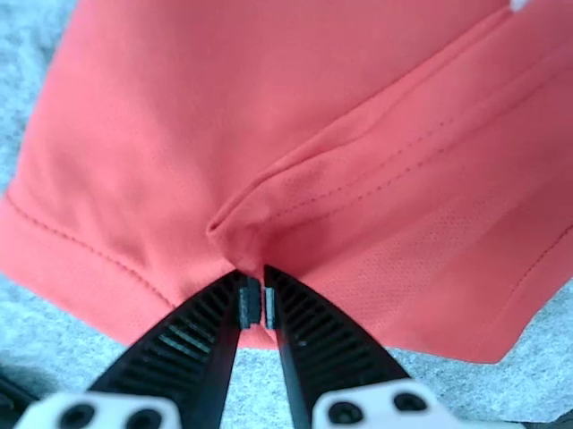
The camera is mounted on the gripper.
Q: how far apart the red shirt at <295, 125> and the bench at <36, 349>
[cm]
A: Best guess: 15 cm.
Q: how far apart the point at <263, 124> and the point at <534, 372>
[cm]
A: Best guess: 19 cm.
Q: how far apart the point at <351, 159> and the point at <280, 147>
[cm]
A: Best guess: 2 cm.
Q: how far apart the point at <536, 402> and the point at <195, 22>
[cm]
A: Best guess: 25 cm.
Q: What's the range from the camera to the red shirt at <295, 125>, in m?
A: It's 0.12 m away.
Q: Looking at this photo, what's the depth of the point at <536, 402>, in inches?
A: The point at <536, 402> sits about 9 in away.
